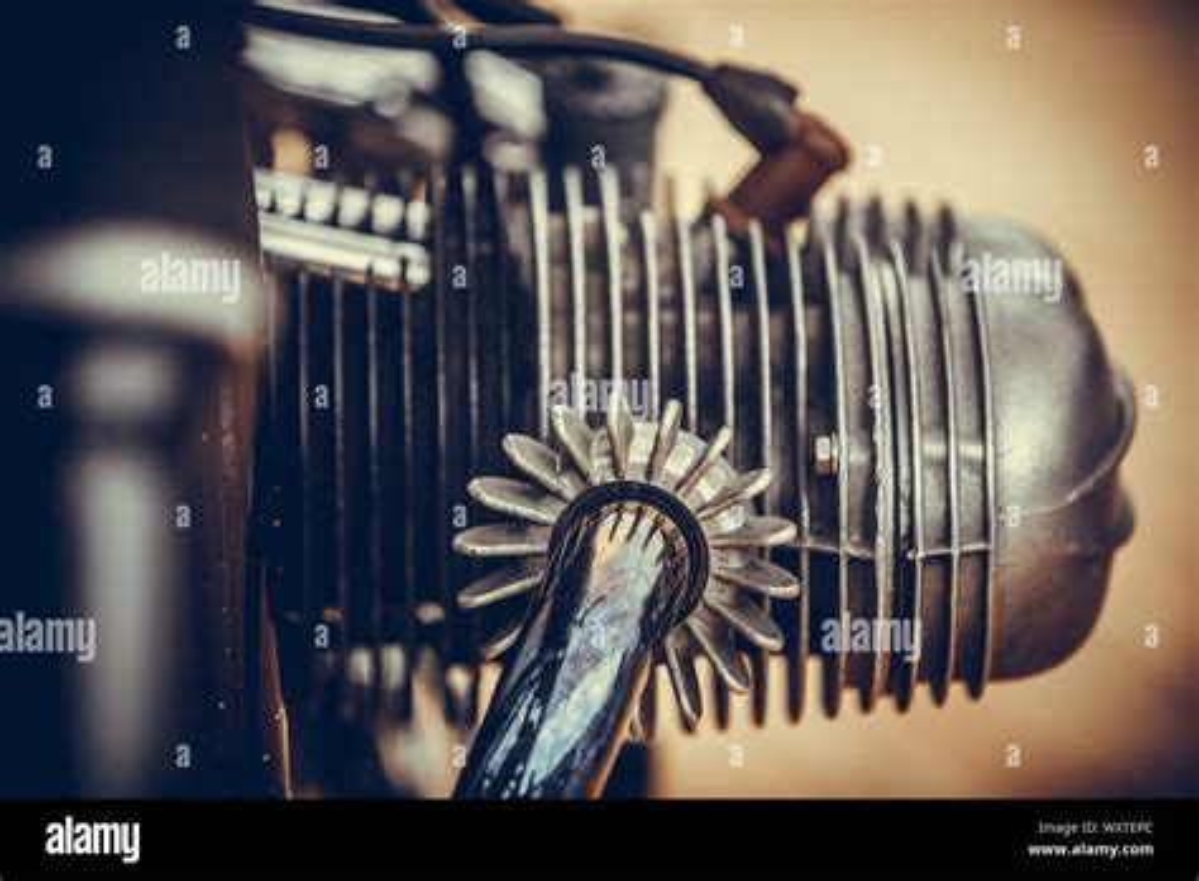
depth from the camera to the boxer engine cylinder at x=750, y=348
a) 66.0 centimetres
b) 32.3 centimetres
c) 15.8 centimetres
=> a) 66.0 centimetres
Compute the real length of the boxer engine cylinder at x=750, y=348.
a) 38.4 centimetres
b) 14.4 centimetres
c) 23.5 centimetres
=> c) 23.5 centimetres
